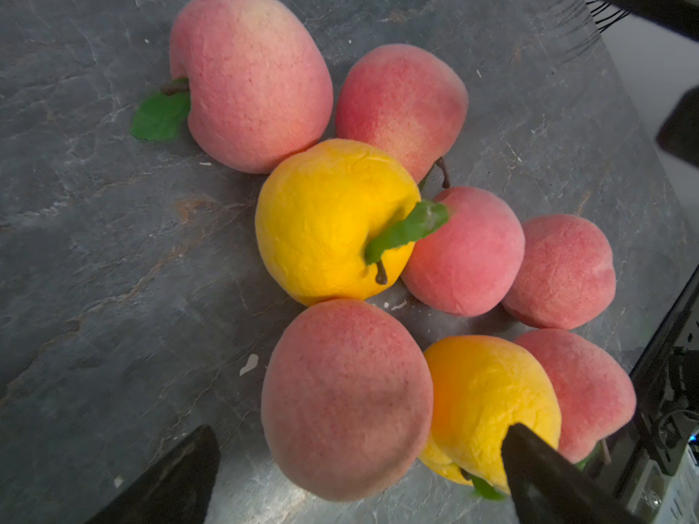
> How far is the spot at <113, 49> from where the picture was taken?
approximately 6.5 inches
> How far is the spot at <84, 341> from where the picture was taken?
approximately 5.3 inches
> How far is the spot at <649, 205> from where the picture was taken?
approximately 15.8 inches
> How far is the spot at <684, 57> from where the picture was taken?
approximately 17.0 inches
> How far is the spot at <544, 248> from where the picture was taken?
approximately 7.7 inches
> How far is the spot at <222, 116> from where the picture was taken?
approximately 5.0 inches
